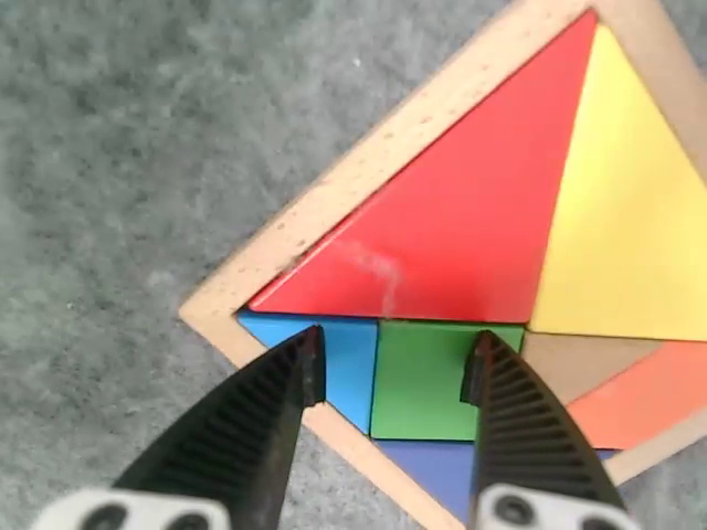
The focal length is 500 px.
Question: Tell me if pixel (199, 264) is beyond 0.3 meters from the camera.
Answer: No

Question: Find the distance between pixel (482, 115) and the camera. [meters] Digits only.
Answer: 0.107

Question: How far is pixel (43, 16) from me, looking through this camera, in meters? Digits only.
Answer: 0.110

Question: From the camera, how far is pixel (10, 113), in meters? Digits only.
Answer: 0.117

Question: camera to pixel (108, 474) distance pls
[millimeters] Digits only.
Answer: 154

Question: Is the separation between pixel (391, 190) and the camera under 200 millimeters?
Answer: Yes

